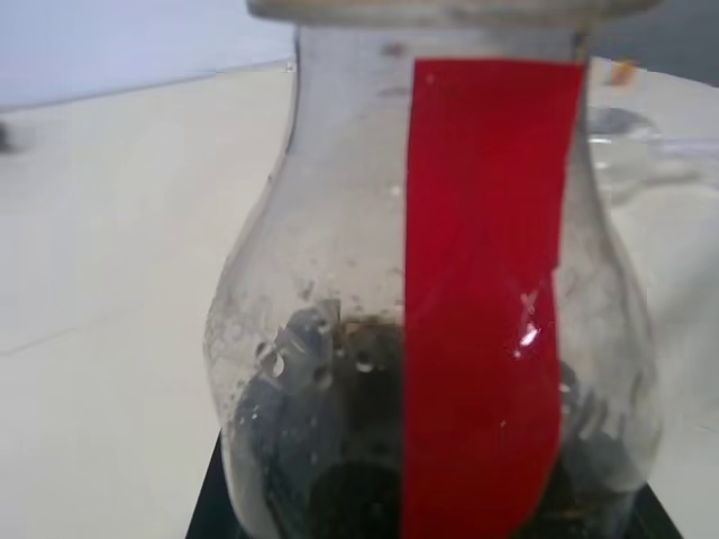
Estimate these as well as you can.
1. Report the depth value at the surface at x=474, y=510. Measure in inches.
2.1 inches from the camera.
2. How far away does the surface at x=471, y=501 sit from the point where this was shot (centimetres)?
I'd estimate 5.5 centimetres.
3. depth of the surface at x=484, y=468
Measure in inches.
Estimated at 2.4 inches.
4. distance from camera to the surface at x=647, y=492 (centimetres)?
Maybe 6.7 centimetres.
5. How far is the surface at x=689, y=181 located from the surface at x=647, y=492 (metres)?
About 0.371 metres, straight-line.
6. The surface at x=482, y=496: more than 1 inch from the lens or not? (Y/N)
Y
